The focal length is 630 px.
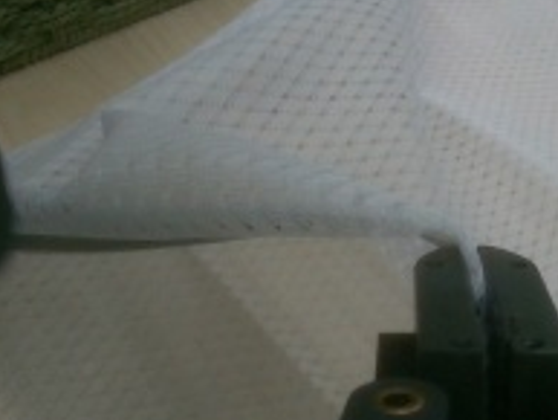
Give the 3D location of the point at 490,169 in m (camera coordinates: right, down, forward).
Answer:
(0.090, -0.018, 0.259)

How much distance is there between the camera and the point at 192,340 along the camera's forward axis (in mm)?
218

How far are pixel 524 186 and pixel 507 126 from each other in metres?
0.036

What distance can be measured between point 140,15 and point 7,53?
0.192ft

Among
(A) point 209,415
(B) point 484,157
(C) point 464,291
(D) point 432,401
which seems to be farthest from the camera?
(B) point 484,157

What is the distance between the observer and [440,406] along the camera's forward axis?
6.6 centimetres

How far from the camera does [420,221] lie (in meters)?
0.130

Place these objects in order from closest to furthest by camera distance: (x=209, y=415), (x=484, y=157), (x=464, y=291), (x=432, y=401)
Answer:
(x=432, y=401), (x=464, y=291), (x=209, y=415), (x=484, y=157)

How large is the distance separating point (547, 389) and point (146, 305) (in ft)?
0.568

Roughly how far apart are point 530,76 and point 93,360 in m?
0.232

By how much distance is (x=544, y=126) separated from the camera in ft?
0.915

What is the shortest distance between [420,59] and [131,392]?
199 millimetres

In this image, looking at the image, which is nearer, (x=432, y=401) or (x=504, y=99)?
(x=432, y=401)

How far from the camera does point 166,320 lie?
223 mm

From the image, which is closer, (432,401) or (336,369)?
(432,401)

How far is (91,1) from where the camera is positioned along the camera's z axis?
0.291 metres

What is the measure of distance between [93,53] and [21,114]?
0.140ft

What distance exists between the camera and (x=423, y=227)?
0.128m

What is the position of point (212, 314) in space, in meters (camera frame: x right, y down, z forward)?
(-0.022, 0.036, 0.224)

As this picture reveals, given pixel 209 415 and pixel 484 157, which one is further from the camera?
pixel 484 157

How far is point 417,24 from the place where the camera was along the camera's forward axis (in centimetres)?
32.1

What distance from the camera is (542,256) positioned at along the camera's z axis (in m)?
0.236

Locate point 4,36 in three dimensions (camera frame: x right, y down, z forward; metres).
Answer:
(-0.105, -0.067, 0.280)
